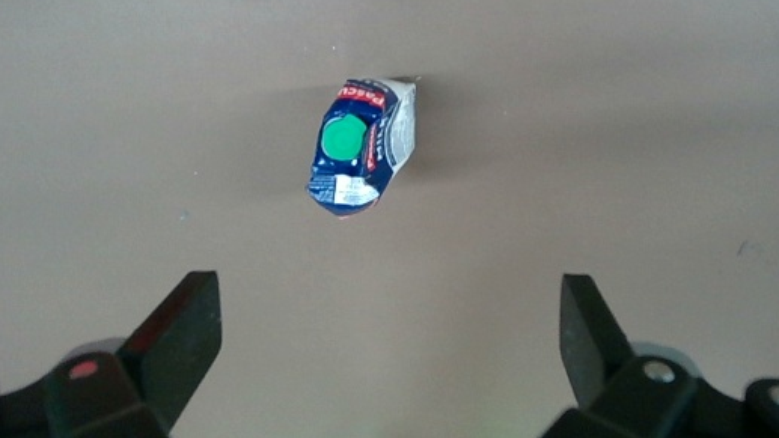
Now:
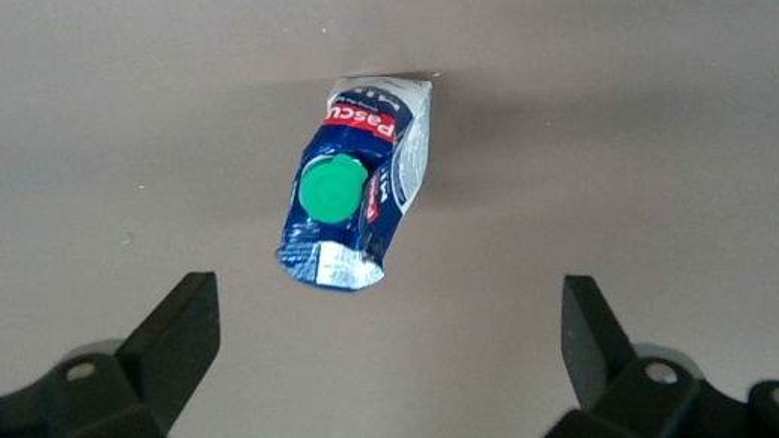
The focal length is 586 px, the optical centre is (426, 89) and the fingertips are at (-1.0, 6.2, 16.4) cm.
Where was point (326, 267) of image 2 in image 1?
[340, 192]
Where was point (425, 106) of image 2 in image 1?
[409, 98]
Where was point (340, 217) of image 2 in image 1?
[349, 157]
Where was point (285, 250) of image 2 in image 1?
[312, 181]
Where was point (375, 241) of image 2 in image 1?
[374, 181]
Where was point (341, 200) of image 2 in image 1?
[349, 145]
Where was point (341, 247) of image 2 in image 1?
[350, 179]
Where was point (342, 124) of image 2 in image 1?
[349, 97]
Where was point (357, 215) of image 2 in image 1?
[360, 155]
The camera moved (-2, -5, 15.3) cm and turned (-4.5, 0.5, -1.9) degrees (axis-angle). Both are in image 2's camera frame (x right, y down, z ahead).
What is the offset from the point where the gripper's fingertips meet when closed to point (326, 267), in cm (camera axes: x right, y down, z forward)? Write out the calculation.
Same point in image 1: (340, 192)
Lens distortion: small
With the camera's turn undone = (340, 192) rotated by (4.5, -0.5, 1.9) degrees = (333, 142)
Parallax in y = 142 - 267 = -125 px
Pixels from centre = 142 - 89 = 53 px
Depth = (focal length * move down - pixels from centre * move ahead) / parallax = (586 * (-5) - 53 * 15.3) / (-125) = (-2930 - 810.9) / (-125) = -3740.9 / (-125) = 29.9 cm
Right of the camera = (x - centre x) * depth / focal length = (326 - 426) * 29.9 / 586 = -5.1 cm
Down from the camera = (y - centre y) * depth / focal length = (267 - 89) * 29.9 / 586 = 9.1 cm
Offset = (right, down, depth) - fingertips = (-5.1, 9.1, 29.9) - (-1.0, 6.2, 16.4) = (-4.1, 2.9, 13.5) cm
Would closing now pinch that exact spot? no
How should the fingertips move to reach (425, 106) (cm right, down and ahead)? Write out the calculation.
Same point in image 1: (409, 98)
Lens distortion: small
With the camera's turn undone = (409, 98) rotated by (4.5, -0.5, 1.9) degrees = (404, 51)
Parallax in y = 51 - 106 = -55 px
Pixels from centre = 51 - 89 = -38 px
Depth = (focal length * move down - pixels from centre * move ahead) / parallax = (586 * (-5) - (-38) * 15.3) / (-55) = (-2930 - (-581.4)) / (-55) = -2348.6 / (-55) = 42.7 cm
Right of the camera = (x - centre x) * depth / focal length = (425 - 426) * 42.7 / 586 = -0.1 cm
Down from the camera = (y - centre y) * depth / focal length = (106 - 89) * 42.7 / 586 = 1.2 cm
Offset = (right, down, depth) - fingertips = (-0.1, 1.2, 42.7) - (-1.0, 6.2, 16.4) = (0.9, -5.0, 26.3) cm
Would closing now pinch that exact spot? no
